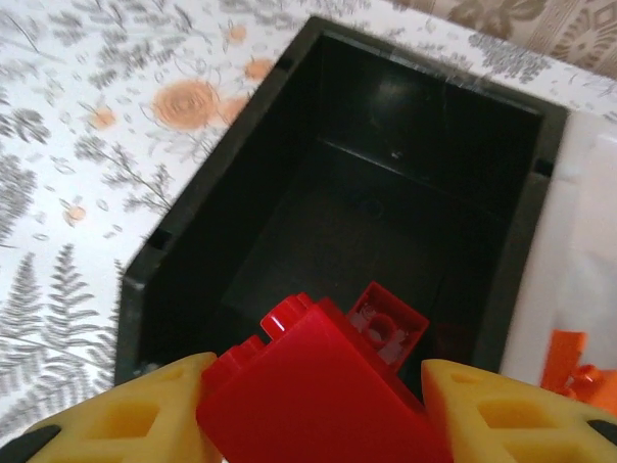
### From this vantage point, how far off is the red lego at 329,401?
roughly 73 millimetres

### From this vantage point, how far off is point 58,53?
roughly 273 millimetres

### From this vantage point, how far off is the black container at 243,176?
roughly 163 millimetres

